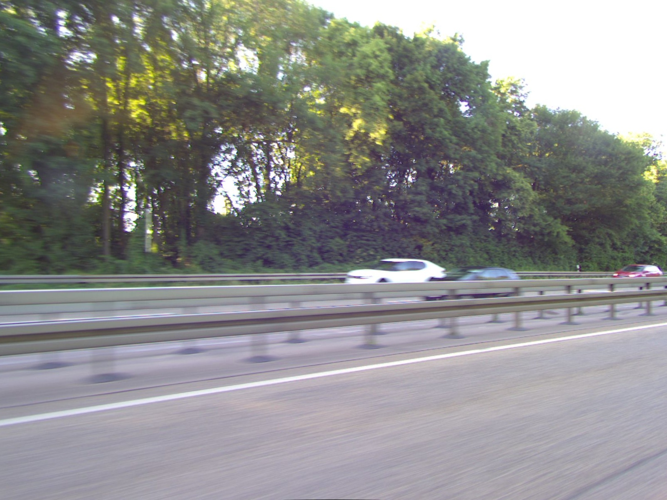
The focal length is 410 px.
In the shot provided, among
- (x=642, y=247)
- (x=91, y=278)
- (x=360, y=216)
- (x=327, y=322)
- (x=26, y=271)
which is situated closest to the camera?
(x=327, y=322)

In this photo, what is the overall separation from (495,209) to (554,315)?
2267 centimetres

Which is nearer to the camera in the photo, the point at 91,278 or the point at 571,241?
the point at 91,278

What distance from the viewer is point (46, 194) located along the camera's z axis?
18691mm

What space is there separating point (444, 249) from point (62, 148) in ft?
82.9

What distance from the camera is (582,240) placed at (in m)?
42.2

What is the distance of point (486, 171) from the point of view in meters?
30.6

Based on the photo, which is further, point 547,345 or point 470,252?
point 470,252

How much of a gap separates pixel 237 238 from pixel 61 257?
938cm

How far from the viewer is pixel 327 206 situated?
29948 millimetres

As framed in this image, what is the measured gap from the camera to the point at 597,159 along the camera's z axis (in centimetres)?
3489

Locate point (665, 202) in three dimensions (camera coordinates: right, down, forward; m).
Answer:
(39.88, -5.49, 49.02)

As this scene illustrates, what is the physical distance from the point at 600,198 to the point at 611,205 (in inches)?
147

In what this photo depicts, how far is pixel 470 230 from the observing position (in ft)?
112

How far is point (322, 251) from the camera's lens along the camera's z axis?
27931 mm

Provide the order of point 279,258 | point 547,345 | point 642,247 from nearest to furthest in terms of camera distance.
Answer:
point 547,345 < point 279,258 < point 642,247

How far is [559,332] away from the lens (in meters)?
7.91

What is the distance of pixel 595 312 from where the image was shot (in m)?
12.4

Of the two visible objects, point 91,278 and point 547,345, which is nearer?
point 547,345

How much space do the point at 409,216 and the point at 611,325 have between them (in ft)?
70.9

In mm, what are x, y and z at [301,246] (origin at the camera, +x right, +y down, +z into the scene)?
(-2056, -208, 26603)

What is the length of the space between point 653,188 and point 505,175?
1270 inches

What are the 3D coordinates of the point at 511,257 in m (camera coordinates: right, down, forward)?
(15.18, 0.60, 34.83)
